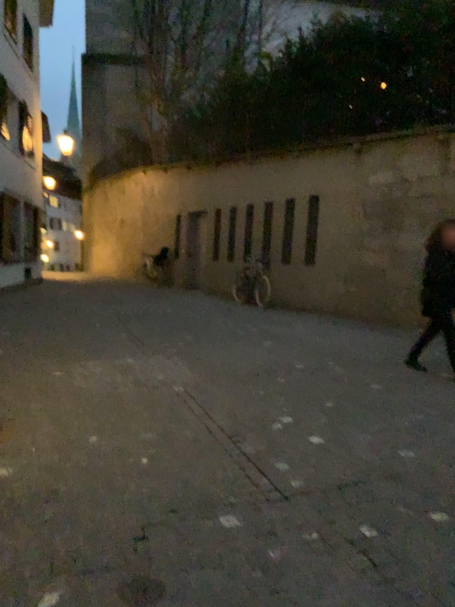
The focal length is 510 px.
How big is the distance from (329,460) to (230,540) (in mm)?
1137

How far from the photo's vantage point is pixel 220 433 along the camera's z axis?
369 cm

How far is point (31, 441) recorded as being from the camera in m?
3.43

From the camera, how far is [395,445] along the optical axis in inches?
139

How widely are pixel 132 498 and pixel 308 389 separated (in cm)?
242

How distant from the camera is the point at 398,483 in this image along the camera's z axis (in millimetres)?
2994

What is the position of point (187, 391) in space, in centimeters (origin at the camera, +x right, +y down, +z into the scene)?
(-36, 87, 467)

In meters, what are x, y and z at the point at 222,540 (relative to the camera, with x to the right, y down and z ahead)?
(-0.02, 1.14, 2.37)

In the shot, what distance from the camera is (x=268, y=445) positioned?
11.5 ft

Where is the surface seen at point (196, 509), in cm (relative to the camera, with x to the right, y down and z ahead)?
(-16, 111, 264)

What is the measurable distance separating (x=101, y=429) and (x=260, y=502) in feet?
4.76

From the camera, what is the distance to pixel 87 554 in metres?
2.20

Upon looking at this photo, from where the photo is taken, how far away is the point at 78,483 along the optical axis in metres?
2.86

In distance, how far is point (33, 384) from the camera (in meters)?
4.71

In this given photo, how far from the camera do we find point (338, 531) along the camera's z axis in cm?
251

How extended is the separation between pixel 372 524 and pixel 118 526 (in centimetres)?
127
